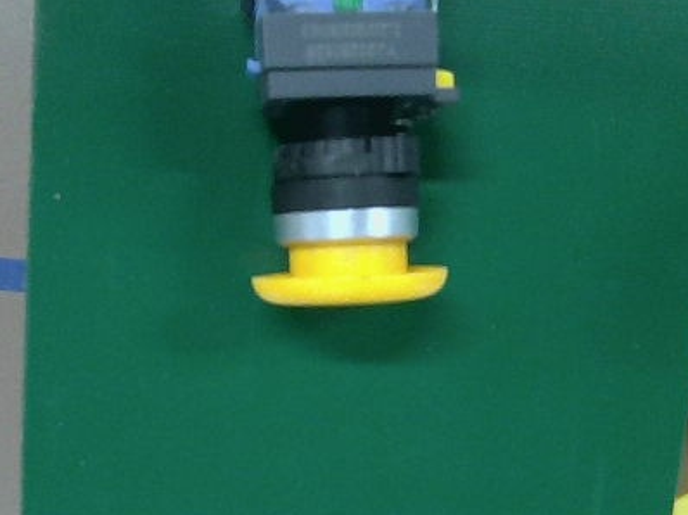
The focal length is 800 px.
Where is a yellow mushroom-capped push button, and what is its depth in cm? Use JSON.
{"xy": [350, 273], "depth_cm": 15.4}
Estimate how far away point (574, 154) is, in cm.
17.4
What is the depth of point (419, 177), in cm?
15.8
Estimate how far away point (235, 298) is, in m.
0.176
